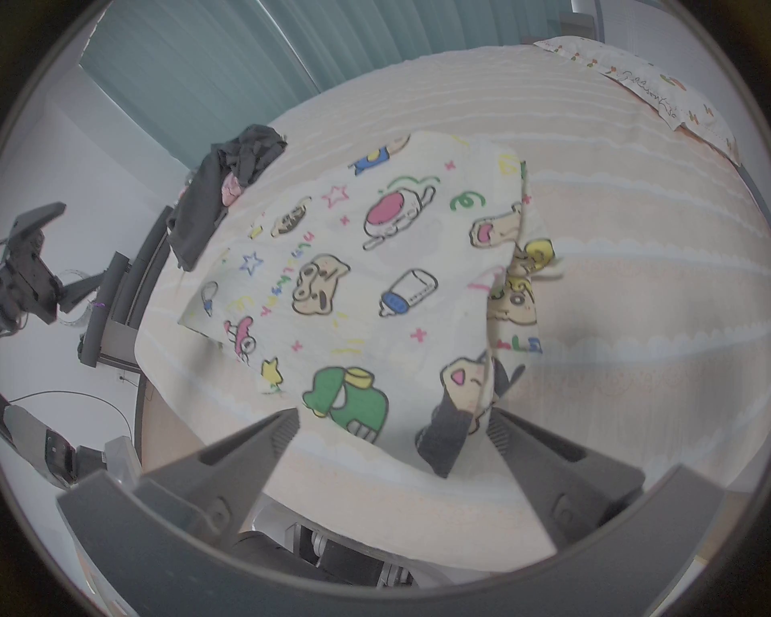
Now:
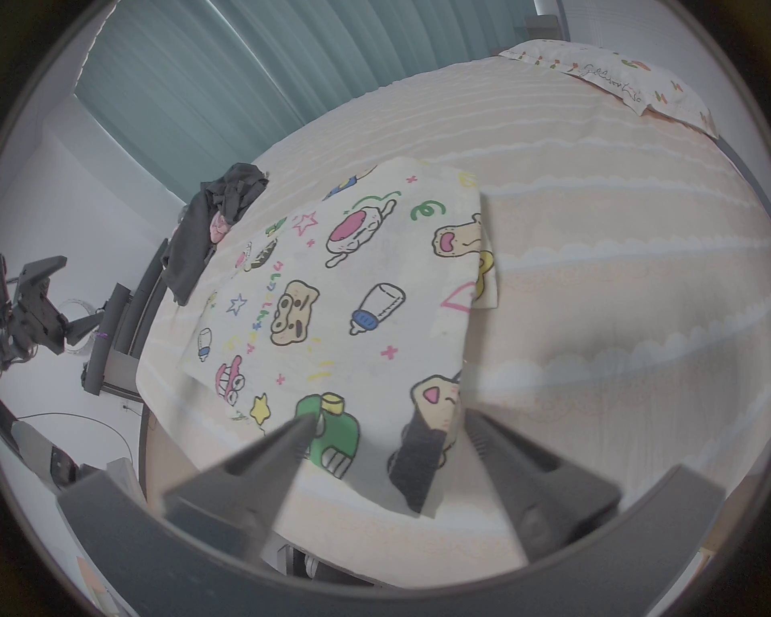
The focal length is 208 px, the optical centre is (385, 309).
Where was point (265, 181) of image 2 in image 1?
[284, 144]
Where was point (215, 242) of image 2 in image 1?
[226, 205]
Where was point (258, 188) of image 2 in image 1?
[276, 151]
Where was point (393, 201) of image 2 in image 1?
moved
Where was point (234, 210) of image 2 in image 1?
[249, 172]
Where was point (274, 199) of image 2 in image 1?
[298, 161]
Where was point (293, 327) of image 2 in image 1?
moved
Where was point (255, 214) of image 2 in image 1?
[275, 175]
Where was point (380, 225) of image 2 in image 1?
moved
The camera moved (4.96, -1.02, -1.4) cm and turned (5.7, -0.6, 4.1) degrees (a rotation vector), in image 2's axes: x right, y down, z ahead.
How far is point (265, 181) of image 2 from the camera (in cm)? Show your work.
Same point in image 1: (284, 144)
Lens distortion: too large to triangulate
Depth ≈ 49.4 cm
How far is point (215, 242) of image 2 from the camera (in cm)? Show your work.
Same point in image 1: (226, 205)
Lens distortion: too large to triangulate
Depth ≈ 44.8 cm
